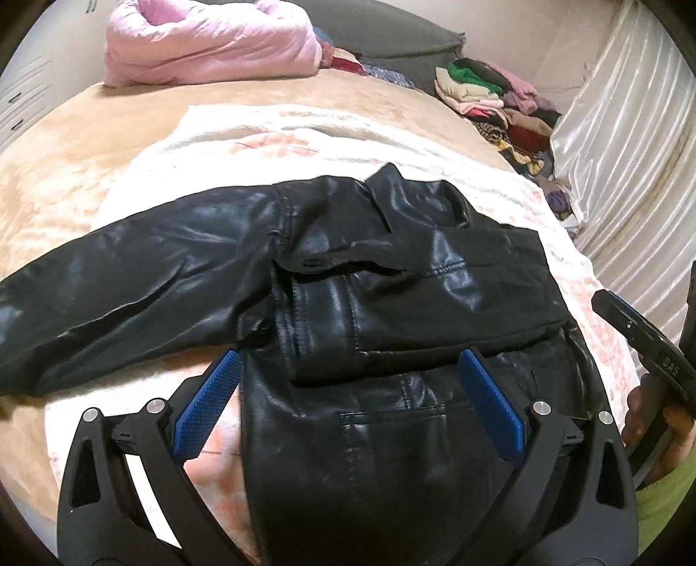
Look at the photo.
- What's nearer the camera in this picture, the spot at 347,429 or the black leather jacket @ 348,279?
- The spot at 347,429.
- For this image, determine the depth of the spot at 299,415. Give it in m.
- About 0.147 metres.
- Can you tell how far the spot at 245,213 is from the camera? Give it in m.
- About 0.220 metres.
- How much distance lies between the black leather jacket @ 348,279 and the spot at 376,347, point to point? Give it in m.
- About 0.054 metres.
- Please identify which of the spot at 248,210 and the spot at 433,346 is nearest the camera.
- The spot at 433,346.
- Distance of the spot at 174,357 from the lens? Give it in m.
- About 0.145 metres.
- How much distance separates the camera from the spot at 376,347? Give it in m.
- About 0.175 metres.
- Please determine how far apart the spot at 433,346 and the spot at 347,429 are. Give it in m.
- About 0.089 metres.
